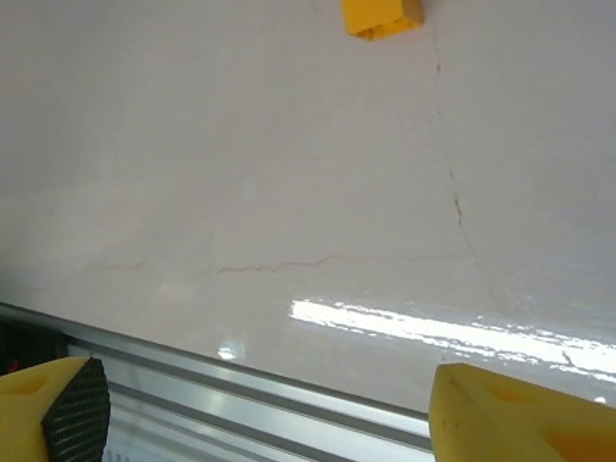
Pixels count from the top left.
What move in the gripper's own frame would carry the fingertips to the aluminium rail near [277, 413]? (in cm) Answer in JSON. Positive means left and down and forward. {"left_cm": -0.9, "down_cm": 23.8, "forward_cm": 20.1}
